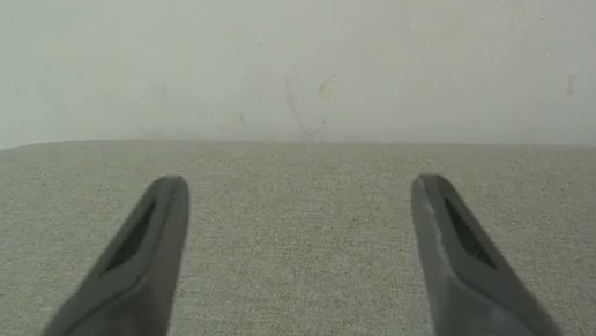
How do the spot at pixel (337, 310) and the spot at pixel (303, 89) compare, which is closer to the camera? -> the spot at pixel (337, 310)
Of the spot at pixel (452, 126) and the spot at pixel (392, 241), which lies nearer to the camera? -> the spot at pixel (392, 241)
Does the spot at pixel (553, 136) or the spot at pixel (371, 151) sit farther from the camera? -> the spot at pixel (553, 136)
Estimate how far from the lens the spot at pixel (221, 307) is. In m, please. -> 0.284 m
Please compute the straight-line distance between the spot at pixel (221, 307) and the spot at pixel (553, 136). In m, please. -> 0.389 m
